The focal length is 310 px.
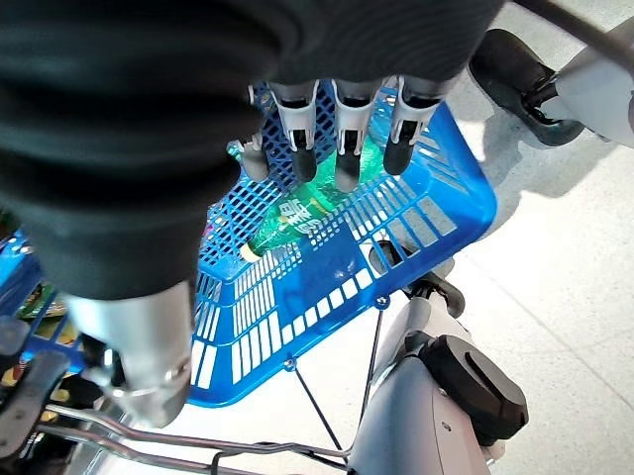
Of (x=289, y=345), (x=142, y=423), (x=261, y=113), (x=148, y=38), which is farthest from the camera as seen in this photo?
(x=289, y=345)

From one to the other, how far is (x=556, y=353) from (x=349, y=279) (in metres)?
0.504

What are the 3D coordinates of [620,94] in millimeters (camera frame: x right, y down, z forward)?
(264, -132, 254)

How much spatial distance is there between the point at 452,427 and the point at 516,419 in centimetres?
5.5

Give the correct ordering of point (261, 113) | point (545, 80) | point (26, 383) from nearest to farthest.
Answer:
point (261, 113), point (26, 383), point (545, 80)

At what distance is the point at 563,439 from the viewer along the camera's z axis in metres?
0.593

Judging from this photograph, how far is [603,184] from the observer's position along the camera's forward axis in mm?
517

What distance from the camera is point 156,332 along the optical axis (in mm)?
96

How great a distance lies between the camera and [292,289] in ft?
1.305

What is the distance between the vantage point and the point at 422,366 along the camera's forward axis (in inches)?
9.88

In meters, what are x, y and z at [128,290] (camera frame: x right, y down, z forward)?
(-0.046, 0.010, 0.082)

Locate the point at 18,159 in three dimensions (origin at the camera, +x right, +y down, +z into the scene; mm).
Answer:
(-53, -17, 58)

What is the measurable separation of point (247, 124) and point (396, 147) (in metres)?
0.112

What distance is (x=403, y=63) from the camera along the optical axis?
77mm

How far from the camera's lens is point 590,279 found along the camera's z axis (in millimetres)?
543

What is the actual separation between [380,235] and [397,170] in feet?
0.552

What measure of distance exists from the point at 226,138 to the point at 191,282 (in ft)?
0.157

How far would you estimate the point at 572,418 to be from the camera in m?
0.585

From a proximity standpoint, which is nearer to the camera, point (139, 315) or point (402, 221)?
point (139, 315)

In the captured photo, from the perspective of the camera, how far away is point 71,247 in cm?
7.0

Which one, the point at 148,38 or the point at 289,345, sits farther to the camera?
the point at 289,345

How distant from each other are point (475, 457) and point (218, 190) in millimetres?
218

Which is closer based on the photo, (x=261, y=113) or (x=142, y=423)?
(x=261, y=113)
